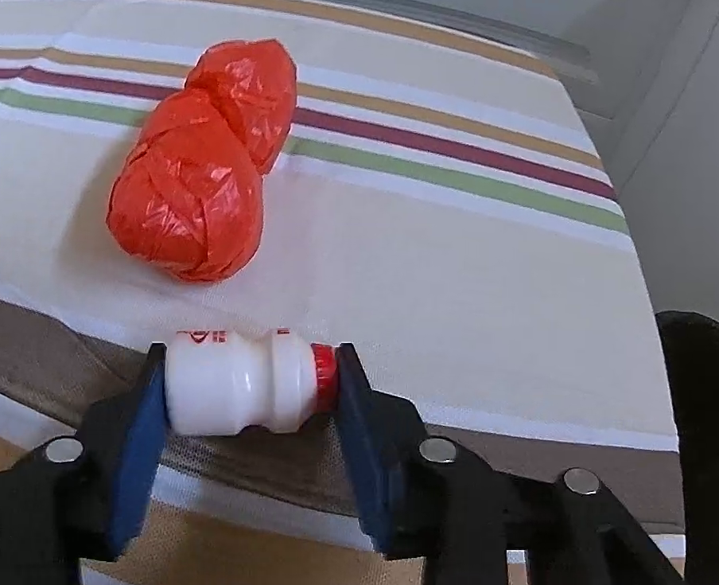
Q1. Could you estimate how far the white red-capped bottle at <243, 388> is from the camera? Roughly is fine. Don't use digits.
A1. ten centimetres

Q2. distance from camera to the striped table at <491, 280>? Roughly is fine. Don't use digits.
A2. sixteen centimetres

Q3. Tell me how far into the scene the spot at pixel <627, 316> sits, measured from the camera. Roughly is fine. Don't use digits.
A3. seventeen centimetres

